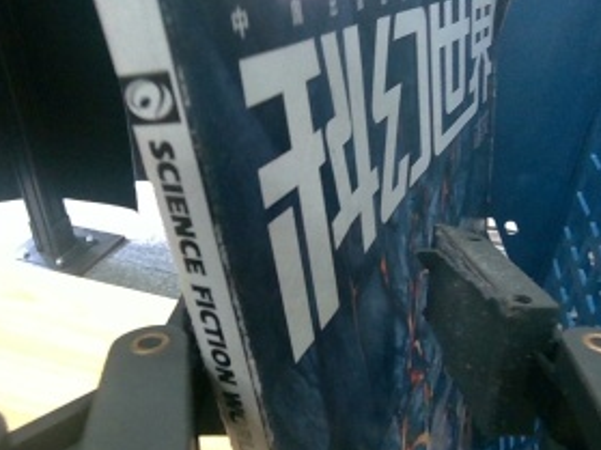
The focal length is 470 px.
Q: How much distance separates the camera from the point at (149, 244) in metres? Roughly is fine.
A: 1.5 meters
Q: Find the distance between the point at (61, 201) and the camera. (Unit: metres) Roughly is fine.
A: 1.4 meters
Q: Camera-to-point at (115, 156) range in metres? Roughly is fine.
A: 1.3 meters
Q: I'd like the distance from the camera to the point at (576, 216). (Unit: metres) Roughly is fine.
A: 0.2 meters
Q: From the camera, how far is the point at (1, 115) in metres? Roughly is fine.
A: 1.3 meters
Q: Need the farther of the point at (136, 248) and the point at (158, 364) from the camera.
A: the point at (136, 248)
